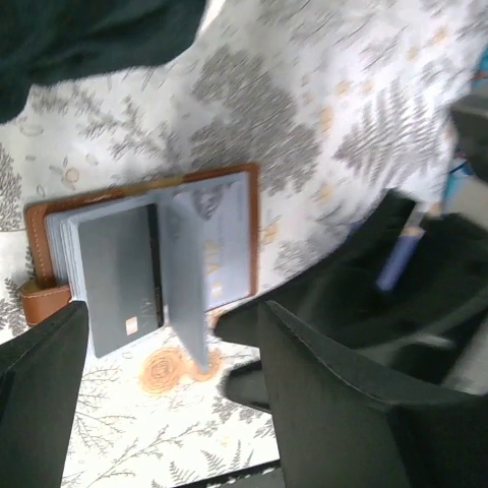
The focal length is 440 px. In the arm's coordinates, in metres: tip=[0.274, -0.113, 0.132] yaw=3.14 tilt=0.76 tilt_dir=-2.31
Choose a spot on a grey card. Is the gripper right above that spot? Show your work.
Grey card: pixel (119, 270)
Spot straight below the gripper: (63, 223)
Offset right in the picture ≈ 0.031 m
Offset up in the picture ≈ -0.034 m
Picture right, in the arm's axes = (cos(yaw), sin(yaw)) = (cos(3.14), sin(3.14)) = (-1.000, 0.002)
Picture up, in the arm's axes = (-sin(yaw), cos(yaw)) = (-0.002, -1.000)
Move = offset right × picture right + offset up × picture up = 0.031 × (-1.000, 0.002) + (-0.034) × (-0.002, -1.000) = (-0.031, 0.034) m
Goal = tip + move = (0.274, -0.113) + (-0.031, 0.034) = (0.243, -0.079) m
Length of the move = √((-0.031)² + 0.034²) = 0.046 m
Lined up (within 0.02 m)? 0.046 ≥ 0.02, so no
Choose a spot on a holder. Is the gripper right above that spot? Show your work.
Holder: pixel (41, 219)
Spot straight below the gripper: (63, 223)
Offset right in the picture ≈ -0.011 m
Offset up in the picture ≈ 0.003 m
Picture right, in the arm's axes = (cos(yaw), sin(yaw)) = (cos(3.14), sin(3.14)) = (-1.000, 0.002)
Picture up, in the arm's axes = (-sin(yaw), cos(yaw)) = (-0.002, -1.000)
Move = offset right × picture right + offset up × picture up = -0.011 × (-1.000, 0.002) + 0.003 × (-0.002, -1.000) = (0.011, -0.003) m
Goal = tip + move = (0.274, -0.113) + (0.011, -0.003) = (0.285, -0.116) m
Length of the move = √(0.011² + (-0.003)²) = 0.011 m
Lined up (within 0.02 m)? 0.011 < 0.02, so yes
